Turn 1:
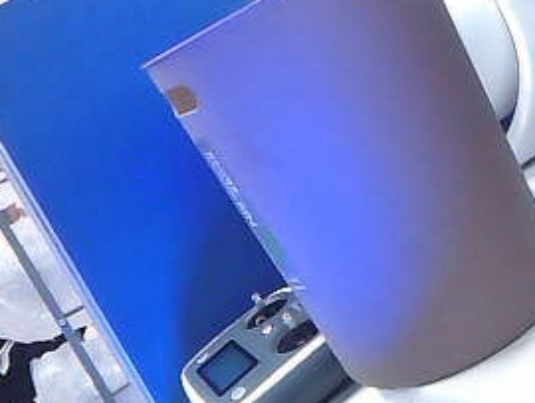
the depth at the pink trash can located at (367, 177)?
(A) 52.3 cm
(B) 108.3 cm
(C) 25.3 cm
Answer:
A
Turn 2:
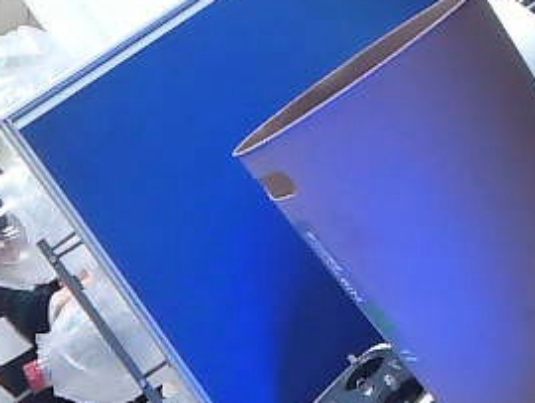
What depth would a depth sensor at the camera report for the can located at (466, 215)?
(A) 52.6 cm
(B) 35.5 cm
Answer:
A
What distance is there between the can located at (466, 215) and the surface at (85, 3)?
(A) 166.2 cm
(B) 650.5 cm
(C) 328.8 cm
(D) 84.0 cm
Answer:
A
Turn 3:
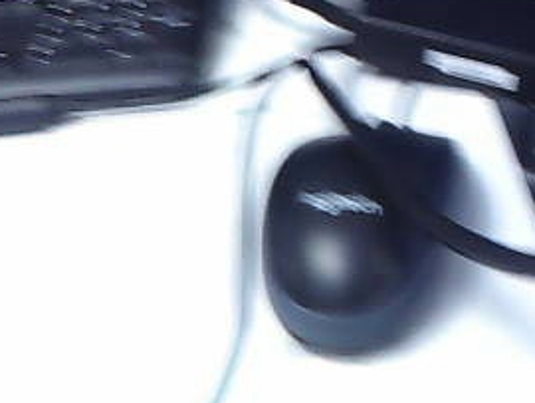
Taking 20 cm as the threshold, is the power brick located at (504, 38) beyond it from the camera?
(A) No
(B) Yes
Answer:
B
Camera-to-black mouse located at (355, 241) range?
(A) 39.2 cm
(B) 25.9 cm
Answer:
B
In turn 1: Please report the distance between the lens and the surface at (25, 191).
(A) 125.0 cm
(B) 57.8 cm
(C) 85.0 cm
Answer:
C
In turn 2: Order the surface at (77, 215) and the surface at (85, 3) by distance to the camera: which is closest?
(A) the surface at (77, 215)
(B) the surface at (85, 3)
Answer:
A
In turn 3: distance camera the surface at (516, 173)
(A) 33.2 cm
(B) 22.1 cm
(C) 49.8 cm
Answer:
A
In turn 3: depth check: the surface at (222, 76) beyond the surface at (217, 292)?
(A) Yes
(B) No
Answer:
A
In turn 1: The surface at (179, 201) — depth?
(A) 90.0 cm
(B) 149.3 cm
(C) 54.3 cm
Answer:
A
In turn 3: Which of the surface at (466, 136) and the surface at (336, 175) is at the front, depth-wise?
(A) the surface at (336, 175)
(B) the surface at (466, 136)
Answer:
A
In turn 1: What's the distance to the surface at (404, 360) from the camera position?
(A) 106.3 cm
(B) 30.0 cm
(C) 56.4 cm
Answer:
C
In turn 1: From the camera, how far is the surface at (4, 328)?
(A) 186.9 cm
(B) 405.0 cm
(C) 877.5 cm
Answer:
A
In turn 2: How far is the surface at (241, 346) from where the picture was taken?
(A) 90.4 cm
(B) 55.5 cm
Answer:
A
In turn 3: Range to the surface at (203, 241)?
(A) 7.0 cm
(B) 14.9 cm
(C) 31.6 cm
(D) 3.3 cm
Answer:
C
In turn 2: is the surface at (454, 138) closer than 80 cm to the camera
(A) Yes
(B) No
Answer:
A
